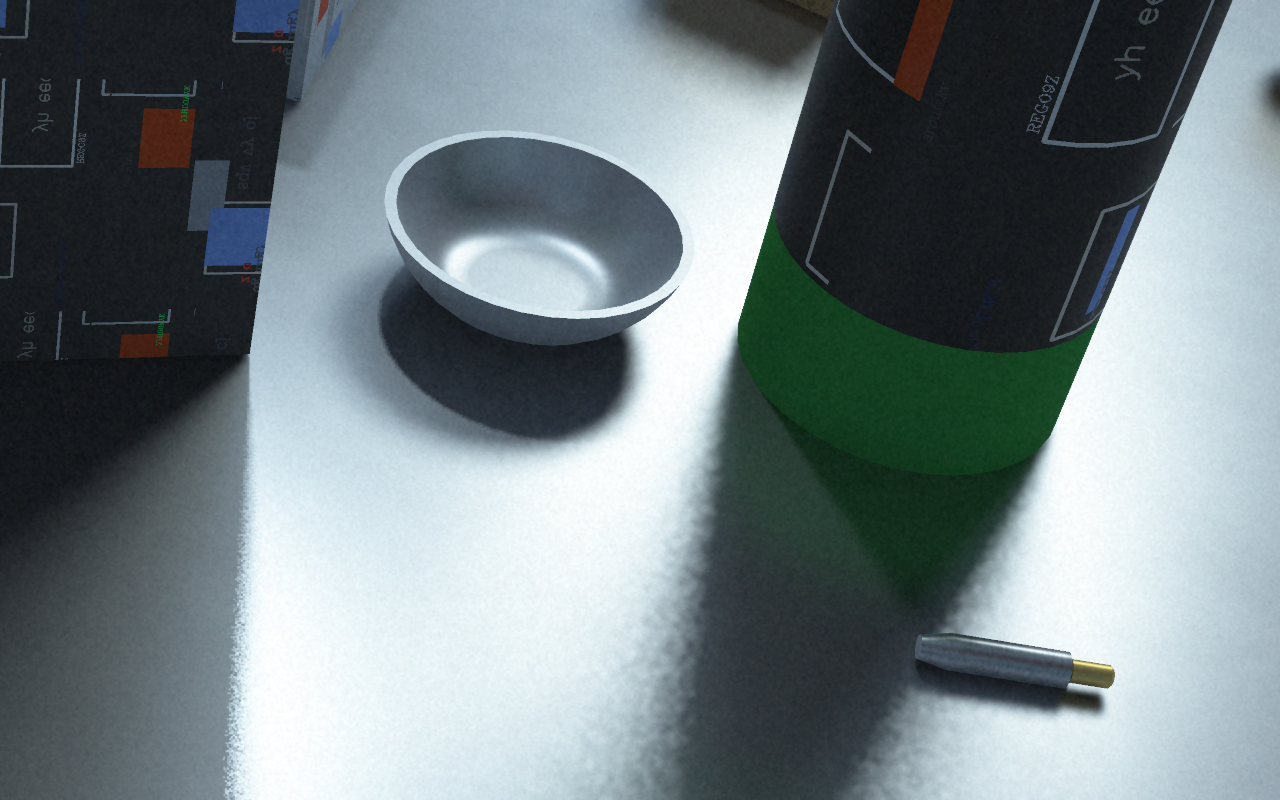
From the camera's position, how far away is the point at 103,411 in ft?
1.838

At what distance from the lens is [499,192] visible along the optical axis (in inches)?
25.30

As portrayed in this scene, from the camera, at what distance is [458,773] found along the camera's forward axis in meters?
0.498

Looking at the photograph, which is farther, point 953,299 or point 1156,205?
point 1156,205

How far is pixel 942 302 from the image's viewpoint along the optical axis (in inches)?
22.59

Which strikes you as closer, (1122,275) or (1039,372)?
(1039,372)

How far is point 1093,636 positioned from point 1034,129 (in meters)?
0.122

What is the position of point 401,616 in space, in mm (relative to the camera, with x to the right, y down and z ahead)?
(-52, 47, 529)

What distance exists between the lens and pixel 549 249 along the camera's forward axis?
640 mm

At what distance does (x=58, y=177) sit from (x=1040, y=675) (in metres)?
0.247

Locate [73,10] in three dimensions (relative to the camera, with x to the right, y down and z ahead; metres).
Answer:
(-0.119, -0.082, 0.510)

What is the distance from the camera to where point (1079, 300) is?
58.4 centimetres

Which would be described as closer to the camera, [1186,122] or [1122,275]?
[1122,275]

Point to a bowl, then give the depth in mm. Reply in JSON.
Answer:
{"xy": [537, 235], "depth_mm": 643}

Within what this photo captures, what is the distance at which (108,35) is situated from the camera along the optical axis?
51.6 cm

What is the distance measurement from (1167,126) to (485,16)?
0.813ft

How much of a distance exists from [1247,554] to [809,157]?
15.1cm

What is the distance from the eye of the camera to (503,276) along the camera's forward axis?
2.056ft
